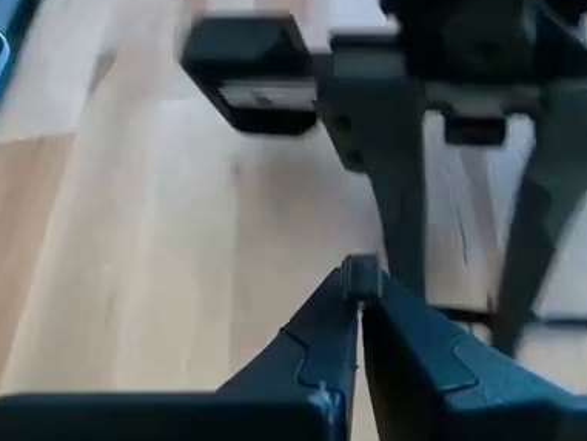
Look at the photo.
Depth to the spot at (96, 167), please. 23.2 centimeters
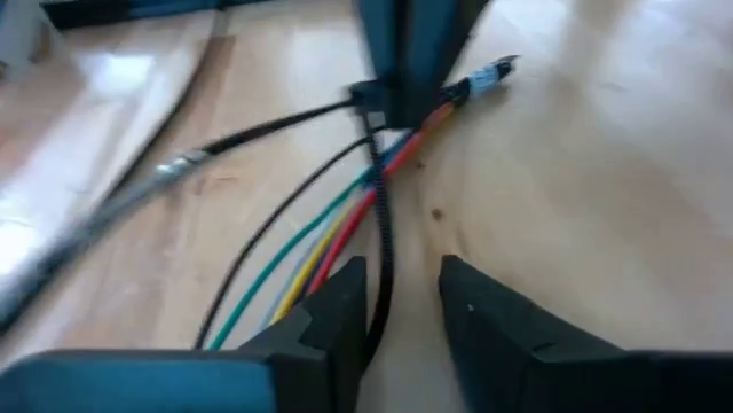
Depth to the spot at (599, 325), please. 9.2 centimeters
